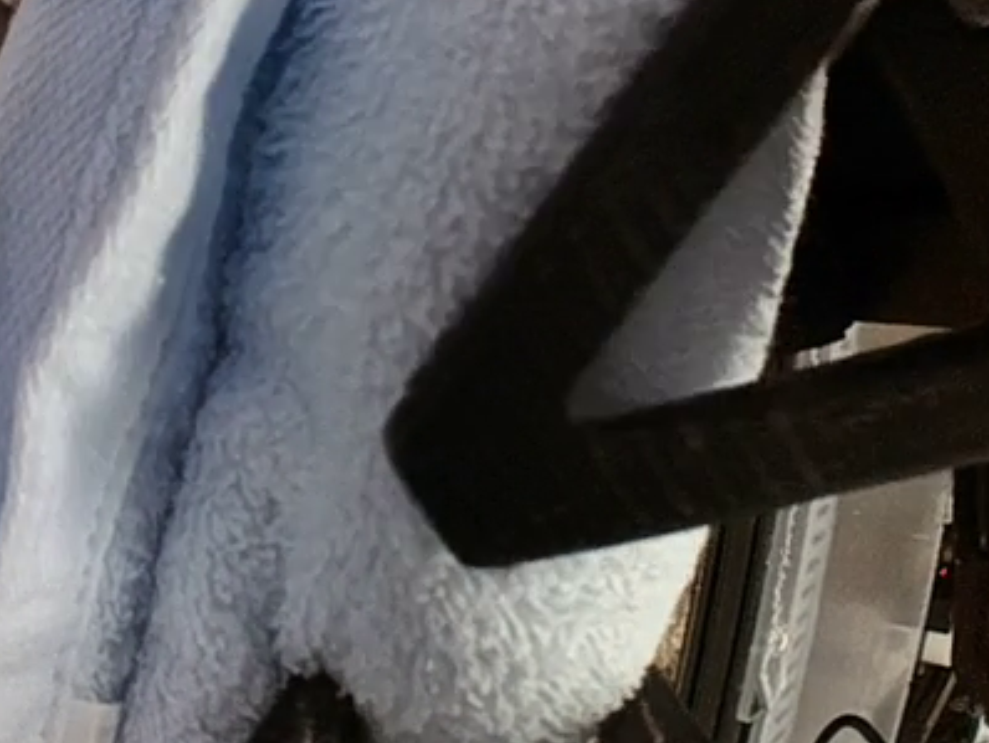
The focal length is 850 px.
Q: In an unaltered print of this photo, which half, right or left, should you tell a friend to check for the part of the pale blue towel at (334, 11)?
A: left
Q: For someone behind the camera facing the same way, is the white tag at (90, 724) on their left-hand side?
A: yes
